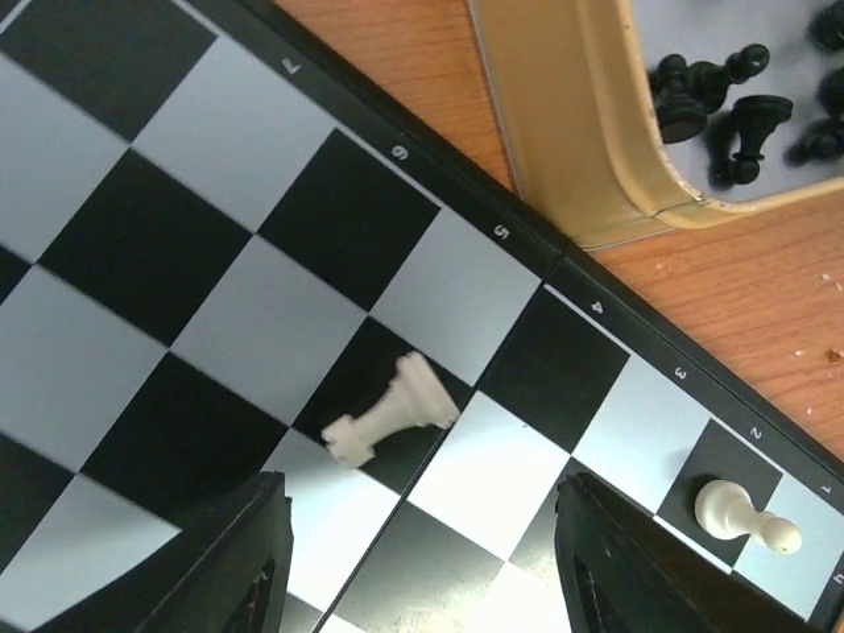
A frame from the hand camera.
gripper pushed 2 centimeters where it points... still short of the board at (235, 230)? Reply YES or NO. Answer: YES
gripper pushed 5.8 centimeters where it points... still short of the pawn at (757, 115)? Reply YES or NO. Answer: YES
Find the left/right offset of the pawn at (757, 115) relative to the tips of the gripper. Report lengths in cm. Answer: Roughly 9.6 centimeters right.
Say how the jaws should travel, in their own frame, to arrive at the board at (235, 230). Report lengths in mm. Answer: Go 43 millimeters left, 41 millimeters up and 40 millimeters forward.
